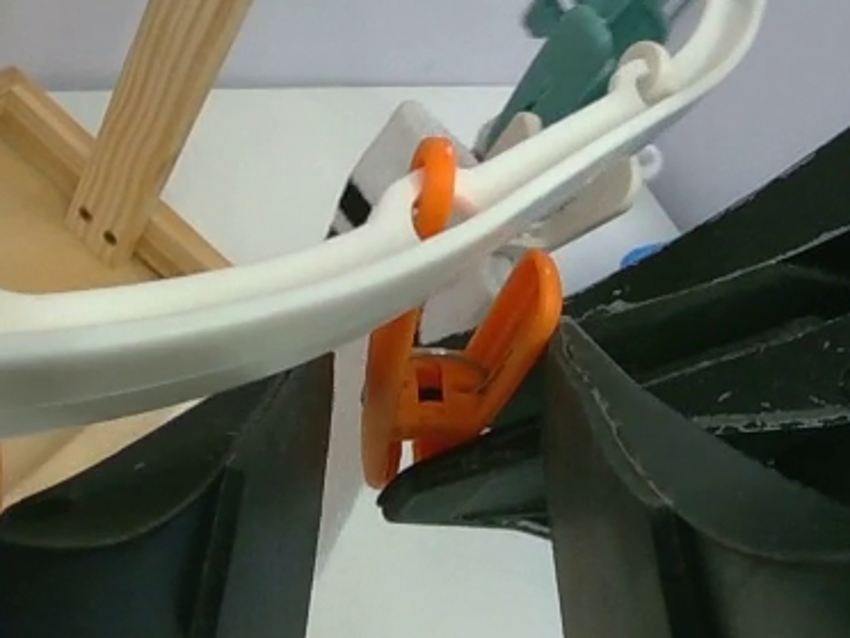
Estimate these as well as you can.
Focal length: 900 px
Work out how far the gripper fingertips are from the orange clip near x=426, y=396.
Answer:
I'd put it at 1 centimeter.
